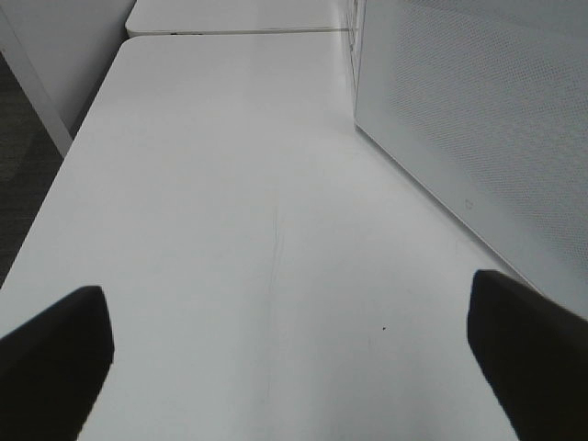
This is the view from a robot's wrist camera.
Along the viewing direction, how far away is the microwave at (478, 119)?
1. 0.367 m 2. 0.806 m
1. 0.367 m
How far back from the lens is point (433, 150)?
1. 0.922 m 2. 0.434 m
2. 0.434 m
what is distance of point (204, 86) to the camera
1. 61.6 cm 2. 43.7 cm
1. 61.6 cm
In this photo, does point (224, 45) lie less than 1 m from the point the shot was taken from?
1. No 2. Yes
2. Yes
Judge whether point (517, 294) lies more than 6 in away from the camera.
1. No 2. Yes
1. No
